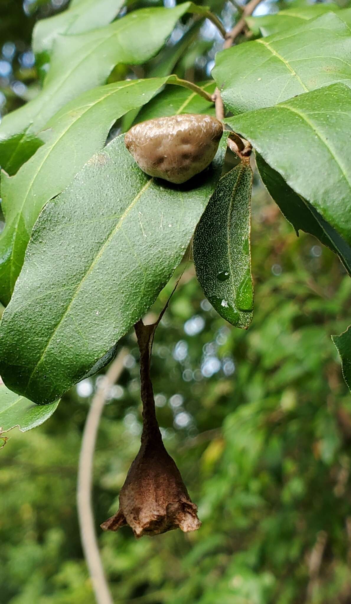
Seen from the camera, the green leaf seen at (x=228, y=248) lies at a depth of 11 cm.
